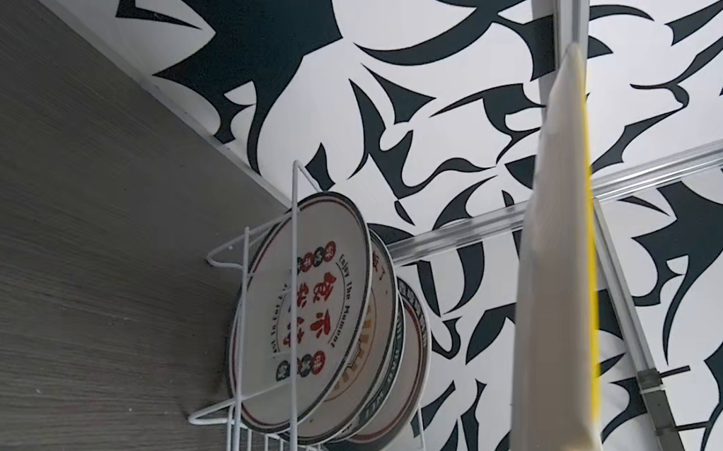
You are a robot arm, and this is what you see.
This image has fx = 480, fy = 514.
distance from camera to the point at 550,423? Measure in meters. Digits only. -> 0.063
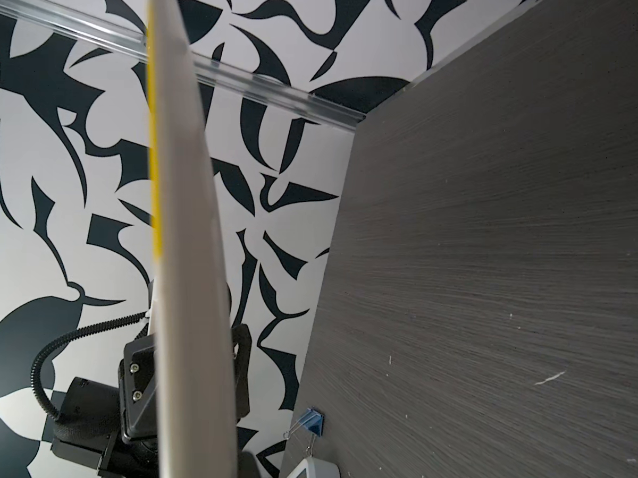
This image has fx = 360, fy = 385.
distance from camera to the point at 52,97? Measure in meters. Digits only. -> 0.592
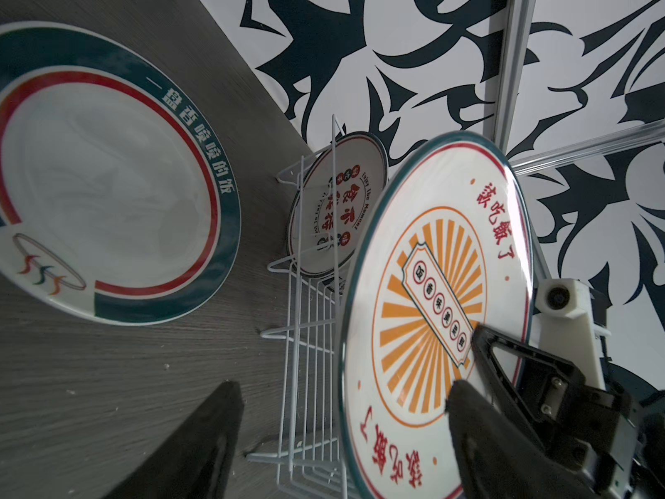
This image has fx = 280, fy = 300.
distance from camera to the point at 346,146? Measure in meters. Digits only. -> 0.413
